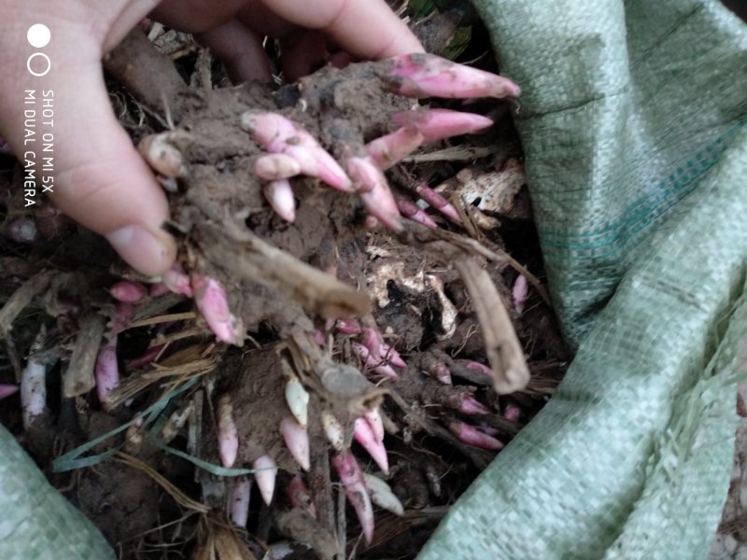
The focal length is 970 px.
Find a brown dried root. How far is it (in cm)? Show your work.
Pixel: (495, 329)
Opposite edges: (469, 258), (518, 390)
Span in the image = sqrt((518 - 469)**2 + (390 - 258)**2) = 141 px
Physical span ~ 4.4 cm
Distance = focal length * physical span / span in the image = 970 * 4.4 / 141 = 30.3 cm
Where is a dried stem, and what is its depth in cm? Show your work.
Pixel: (281, 272)
Opposite edges: (201, 229), (367, 311)
Span in the image = sqrt((367 - 201)**2 + (311 - 229)**2) = 185 px
Physical span ~ 5.4 cm
Distance = focal length * physical span / span in the image = 970 * 5.4 / 185 = 28.3 cm
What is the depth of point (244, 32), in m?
0.44
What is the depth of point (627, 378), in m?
0.40
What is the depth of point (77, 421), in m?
0.41
